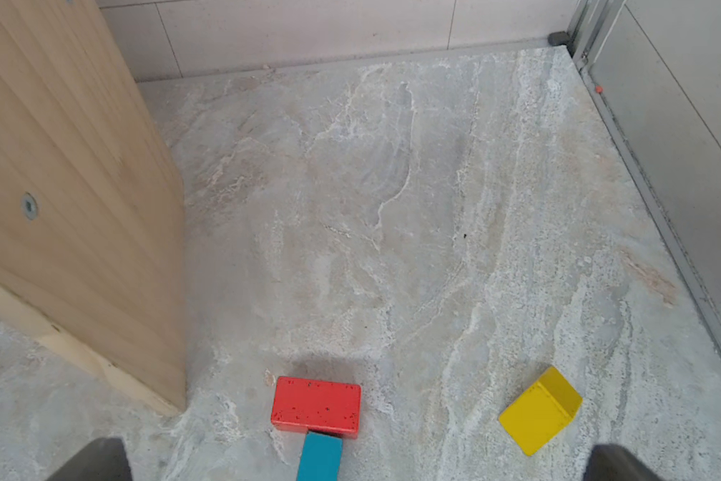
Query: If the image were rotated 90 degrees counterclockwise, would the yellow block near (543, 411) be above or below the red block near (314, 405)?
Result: Above
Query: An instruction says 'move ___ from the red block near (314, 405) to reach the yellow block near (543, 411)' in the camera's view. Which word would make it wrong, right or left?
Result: Left
